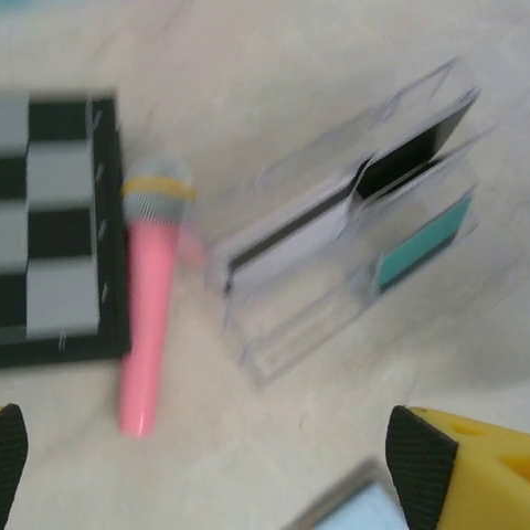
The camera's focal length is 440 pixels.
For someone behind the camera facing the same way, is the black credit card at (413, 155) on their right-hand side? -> Yes
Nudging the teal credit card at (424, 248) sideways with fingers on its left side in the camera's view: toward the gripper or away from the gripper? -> Away from the gripper
